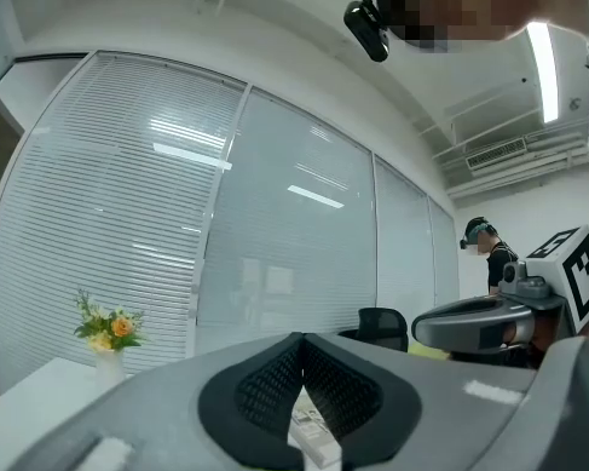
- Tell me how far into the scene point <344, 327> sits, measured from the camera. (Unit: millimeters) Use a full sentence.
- The camera sees point <344, 327> at a depth of 964 mm.
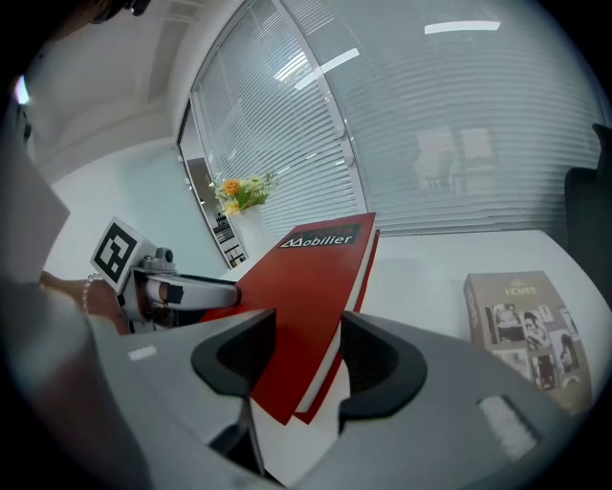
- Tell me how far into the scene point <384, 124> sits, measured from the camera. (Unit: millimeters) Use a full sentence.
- The camera sees point <384, 124> at a depth of 334 mm.
